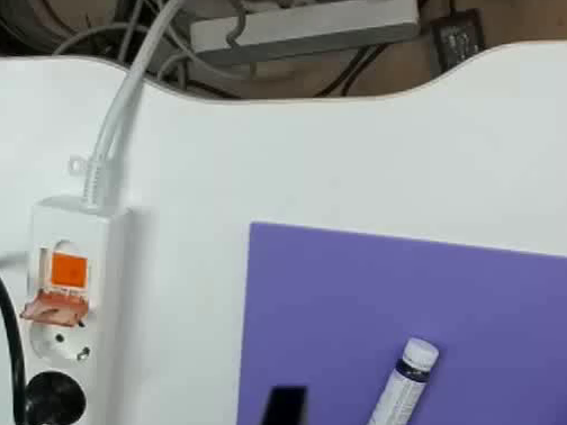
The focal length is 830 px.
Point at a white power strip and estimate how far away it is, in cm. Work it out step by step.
Location: (378, 20)
Endpoints: (193, 46), (418, 14)
Size in pixels = √((418 - 193)² + (46 - 14)²) = 227 px
Actual size ≈ 32.0 cm
Distance = focal length · actual size / size in pixels = 830 · 32.0 / 227 = 117.0 cm
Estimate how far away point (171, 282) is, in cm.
55.3
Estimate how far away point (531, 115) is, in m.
0.517
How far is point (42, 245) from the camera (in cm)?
52.2
